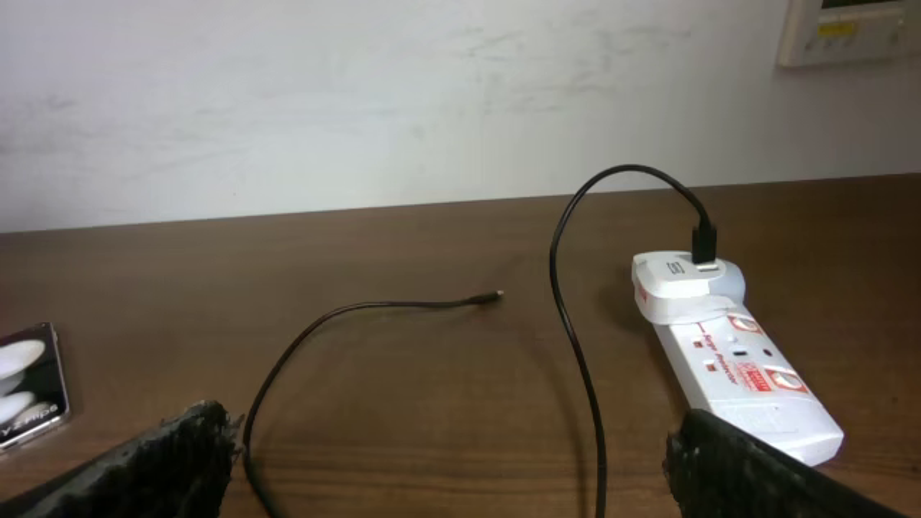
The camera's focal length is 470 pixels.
### if the hand moves 40 cm straight ahead, does it still fall short of the phone
(Y/N)
N

### Is it a move to the right to line the TCP up with the phone? (Y/N)
N

